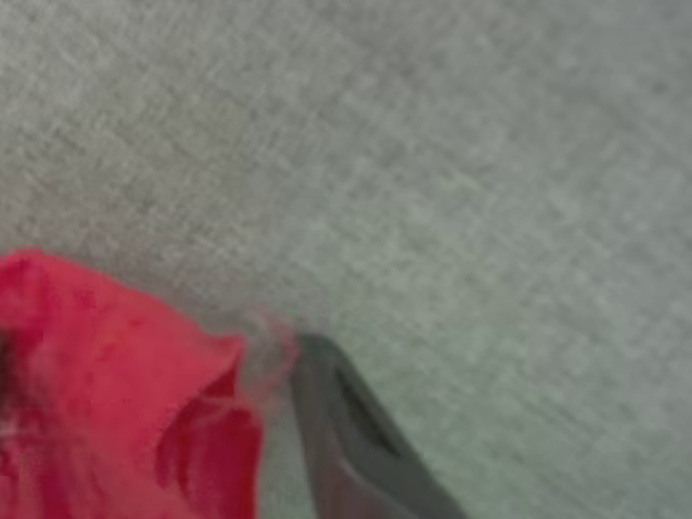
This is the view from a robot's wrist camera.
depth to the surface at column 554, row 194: 10.8 centimetres
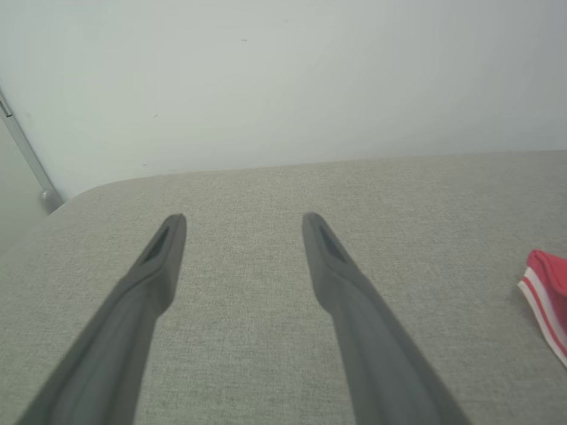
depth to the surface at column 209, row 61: 53.3 centimetres
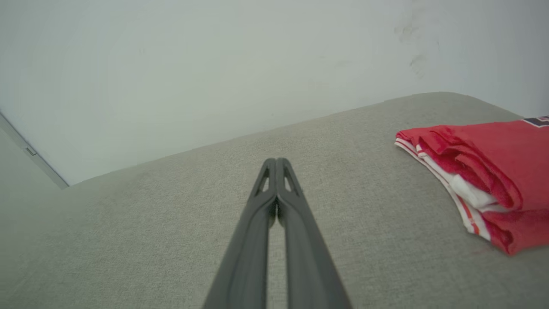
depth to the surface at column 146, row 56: 60.4 centimetres
